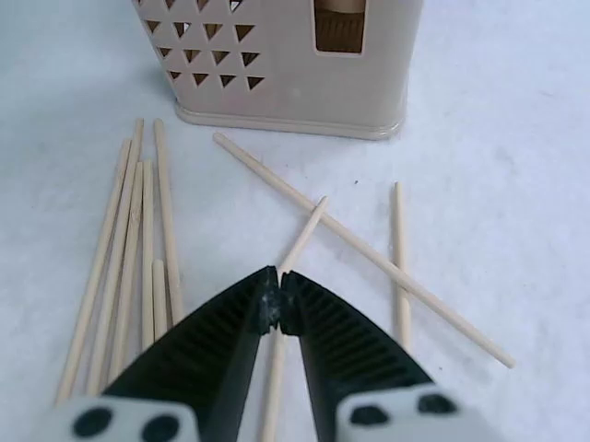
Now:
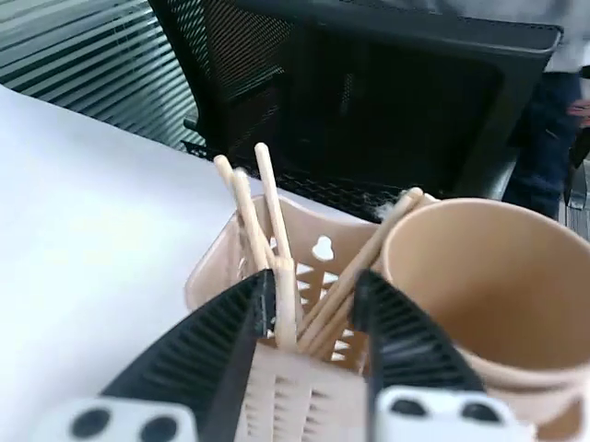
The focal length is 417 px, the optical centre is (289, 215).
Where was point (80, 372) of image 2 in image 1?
[16, 128]
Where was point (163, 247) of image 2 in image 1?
[80, 16]
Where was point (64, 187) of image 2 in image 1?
out of view
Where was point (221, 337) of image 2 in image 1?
on the gripper
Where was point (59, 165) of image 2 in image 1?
out of view
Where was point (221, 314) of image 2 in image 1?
on the gripper
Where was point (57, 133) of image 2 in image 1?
out of view
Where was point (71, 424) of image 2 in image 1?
on the gripper
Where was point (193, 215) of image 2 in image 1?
out of view
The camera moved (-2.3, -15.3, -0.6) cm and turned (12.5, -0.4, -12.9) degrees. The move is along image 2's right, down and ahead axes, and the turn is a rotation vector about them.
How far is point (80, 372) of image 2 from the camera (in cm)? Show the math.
In image 1: (16, 128)
Lens distortion: small
Without the rotation = (16, 128) rotated by (-12.5, 0.4, 12.9) degrees = (45, 164)
Shift in y = 164 - 372 = -208 px
Pixels from centre = 164 - 215 = -51 px
Depth = (focal length × move down - pixels from centre × move ahead) / shift = (417 × (-15.3) - (-51) × (-0.6)) / (-208) = (-6380.1 - 30.6) / (-208) = -6410.7 / (-208) = 30.8 cm
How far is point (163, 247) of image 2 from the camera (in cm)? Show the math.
In image 1: (80, 16)
Lens distortion: small
Without the rotation = (80, 16) rotated by (-12.5, 0.4, 12.9) degrees = (137, 82)
Shift in y = 82 - 247 = -165 px
Pixels from centre = 82 - 215 = -133 px
Depth = (focal length × move down - pixels from centre × move ahead) / shift = (417 × (-15.3) - (-133) × (-0.6)) / (-165) = (-6380.1 - 79.8) / (-165) = -6459.9 / (-165) = 39.2 cm
